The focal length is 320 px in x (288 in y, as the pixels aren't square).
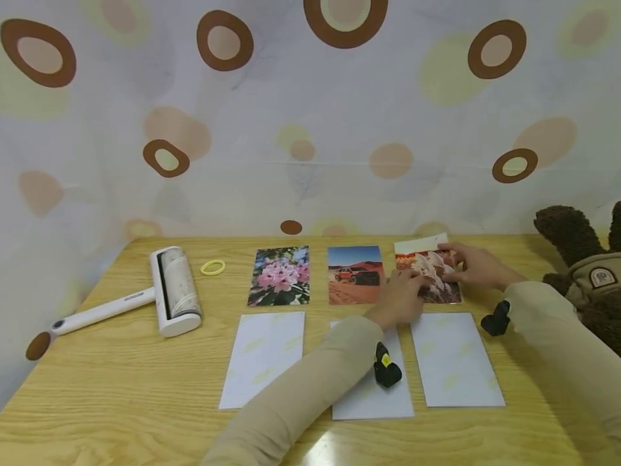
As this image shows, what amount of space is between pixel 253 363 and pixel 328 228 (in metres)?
0.318

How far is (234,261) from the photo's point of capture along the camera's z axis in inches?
25.12

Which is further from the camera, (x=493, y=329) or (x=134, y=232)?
(x=134, y=232)

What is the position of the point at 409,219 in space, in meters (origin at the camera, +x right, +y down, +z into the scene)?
(0.199, -0.031, 0.628)

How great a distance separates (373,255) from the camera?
0.620 m

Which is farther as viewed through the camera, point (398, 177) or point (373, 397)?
point (398, 177)

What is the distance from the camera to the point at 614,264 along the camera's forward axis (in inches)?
17.39

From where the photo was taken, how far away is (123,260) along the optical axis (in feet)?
2.168

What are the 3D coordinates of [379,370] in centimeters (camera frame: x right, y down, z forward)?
(8.9, 19.6, 40.7)

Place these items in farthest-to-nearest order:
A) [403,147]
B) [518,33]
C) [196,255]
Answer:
[196,255] → [403,147] → [518,33]

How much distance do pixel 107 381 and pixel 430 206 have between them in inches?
23.09

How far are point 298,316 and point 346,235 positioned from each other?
234 mm

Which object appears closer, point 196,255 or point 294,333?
point 294,333

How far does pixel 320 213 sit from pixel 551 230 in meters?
0.415

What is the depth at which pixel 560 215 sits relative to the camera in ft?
1.676

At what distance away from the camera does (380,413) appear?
15.58 inches

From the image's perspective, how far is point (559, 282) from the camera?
19.33 inches

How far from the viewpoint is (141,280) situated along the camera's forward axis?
620mm

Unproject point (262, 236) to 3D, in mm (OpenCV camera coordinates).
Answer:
(-100, 9, 693)

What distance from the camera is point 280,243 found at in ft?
2.216

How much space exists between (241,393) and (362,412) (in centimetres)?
15.8

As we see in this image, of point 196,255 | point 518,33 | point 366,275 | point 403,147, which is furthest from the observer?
point 196,255

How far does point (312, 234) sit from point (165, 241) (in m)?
0.302
